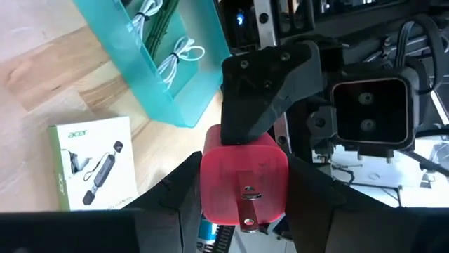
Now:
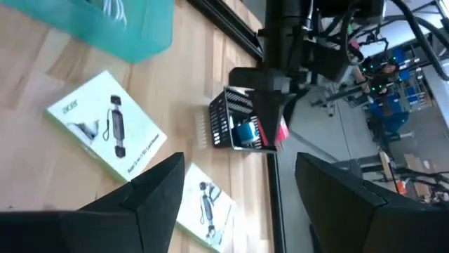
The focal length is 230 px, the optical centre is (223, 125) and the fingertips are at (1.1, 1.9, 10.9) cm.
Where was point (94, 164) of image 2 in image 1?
[56, 197]
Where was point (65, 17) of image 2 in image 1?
[127, 60]
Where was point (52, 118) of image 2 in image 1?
[54, 136]
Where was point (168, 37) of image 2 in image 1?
[194, 120]
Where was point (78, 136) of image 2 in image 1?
[63, 164]
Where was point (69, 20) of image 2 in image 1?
[129, 62]
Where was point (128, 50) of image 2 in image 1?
[156, 107]
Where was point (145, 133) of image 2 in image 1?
[122, 190]
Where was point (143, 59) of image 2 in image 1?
[162, 121]
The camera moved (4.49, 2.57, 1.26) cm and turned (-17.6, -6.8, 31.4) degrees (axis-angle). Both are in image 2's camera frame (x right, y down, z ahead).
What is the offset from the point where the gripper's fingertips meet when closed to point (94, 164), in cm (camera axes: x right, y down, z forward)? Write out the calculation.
Match in image 1: (56, 197)
Lens distortion: small
With the camera's turn undone = (56, 197) rotated by (17.6, 6.8, -31.4) degrees = (140, 183)
Disparity in x = 140 − 94 = 46 px
Pixels from centre = 140 − 223 = -83 px
Depth = (focal length × move right − pixels from centre × move ahead) ÷ disparity = (230 × 4.49 − (-83) × 1.26) ÷ 46 = (1032.7 − (-104.58)) ÷ 46 = 1137.28 ÷ 46 = 24.7 cm
Right of the camera ≈ -14.0 cm
Down from the camera ≈ 4.2 cm
Offset = (right, down, depth) − fingertips = (-14.0, 4.2, 24.7) − (1.1, 1.9, 10.9) = (-15.1, 2.3, 13.8) cm
If I closed now, would that point be between the fingertips? no
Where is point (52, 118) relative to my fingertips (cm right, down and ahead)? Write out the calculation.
Match in image 1: (54, 136)
Lens distortion: small
With the camera's turn undone = (54, 136) rotated by (17.6, 6.8, -31.4) degrees = (104, 142)
Disparity in x = 104 − 52 = 52 px
Pixels from centre = 104 − 223 = -119 px
Depth = (focal length × move right − pixels from centre × move ahead) ÷ disparity = (230 × 4.49 − (-119) × 1.26) ÷ 52 = (1032.7 − (-149.94)) ÷ 52 = 1182.64 ÷ 52 = 22.7 cm
Right of the camera ≈ -17.1 cm
Down from the camera ≈ -0.7 cm
Offset = (right, down, depth) − fingertips = (-17.1, -0.7, 22.7) − (1.1, 1.9, 10.9) = (-18.2, -2.6, 11.8) cm
If I closed now, would that point be between the fingertips? no
